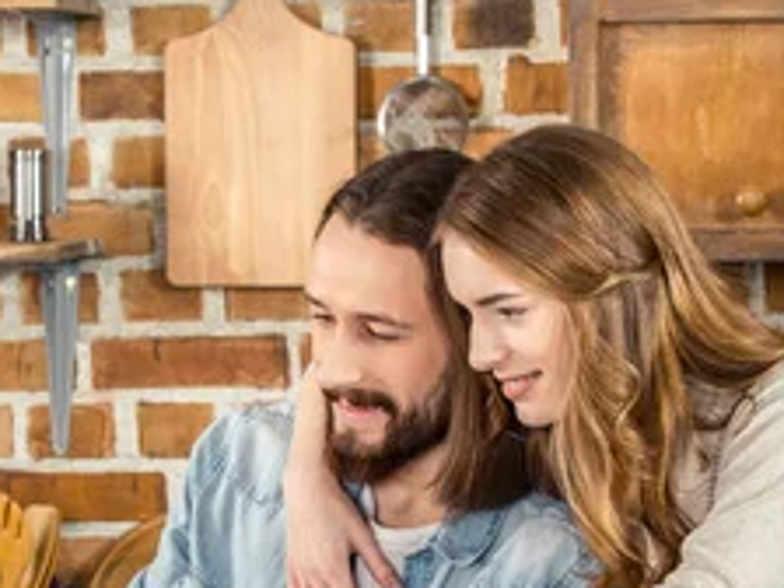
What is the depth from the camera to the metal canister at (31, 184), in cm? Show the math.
Edge pixels: (29, 137), (29, 243)
True size parallel to the image plane ~ 14.3 cm
Size in the image = 243 - 137 = 106 px
Focal length ~ 3090 px
Distance = focal length * true size / size in the image = 3090 * 14.3 / 106 = 416.9 cm
